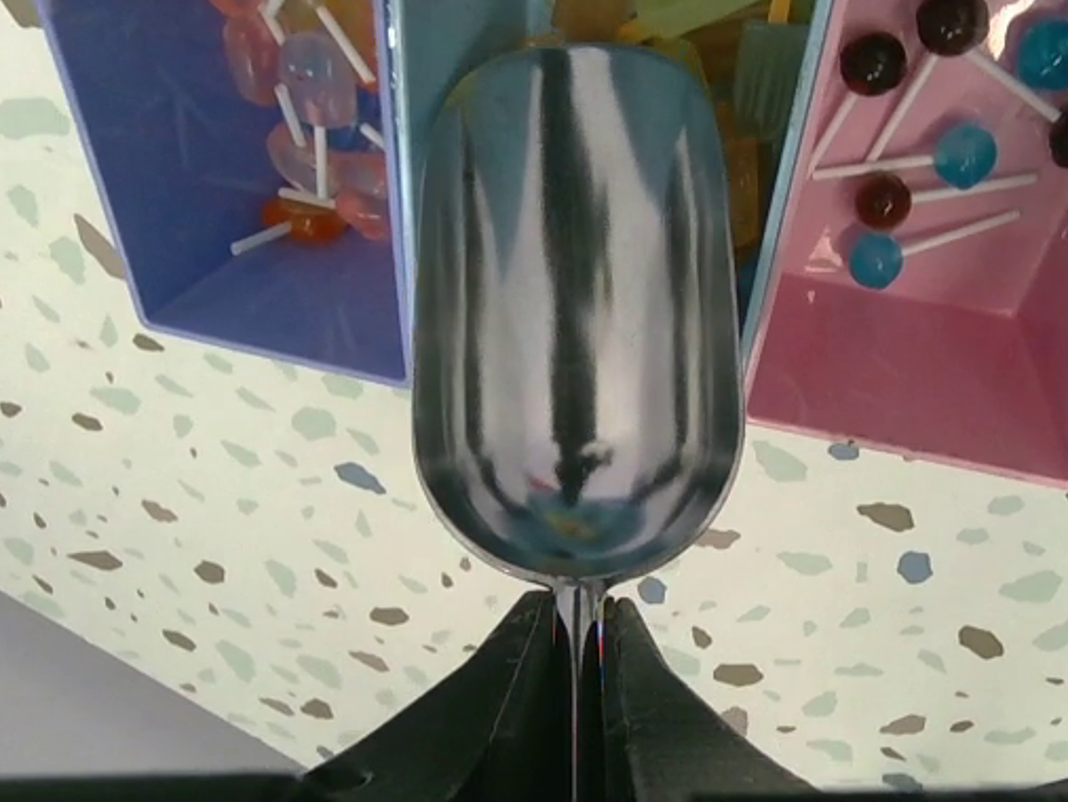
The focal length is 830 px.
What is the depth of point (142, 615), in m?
0.430
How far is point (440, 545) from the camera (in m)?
0.339
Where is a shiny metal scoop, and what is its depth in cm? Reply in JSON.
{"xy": [581, 412], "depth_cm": 11.9}
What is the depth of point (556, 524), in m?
0.119
